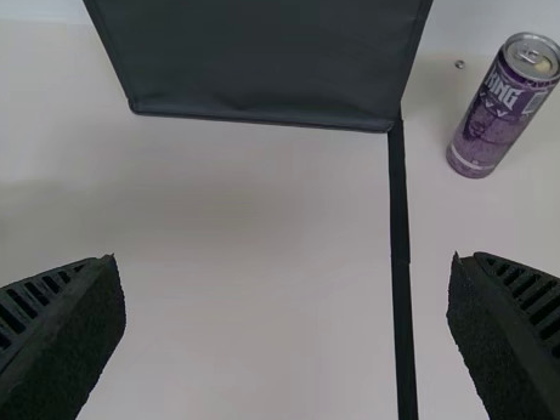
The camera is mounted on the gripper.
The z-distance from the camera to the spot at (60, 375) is 3.4 inches.
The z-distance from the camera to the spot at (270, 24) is 17.3 inches.
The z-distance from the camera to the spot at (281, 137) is 21.1 inches.
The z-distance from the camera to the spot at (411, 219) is 19.1 inches.
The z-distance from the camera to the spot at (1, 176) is 20.2 inches.
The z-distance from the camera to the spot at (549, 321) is 3.1 inches.
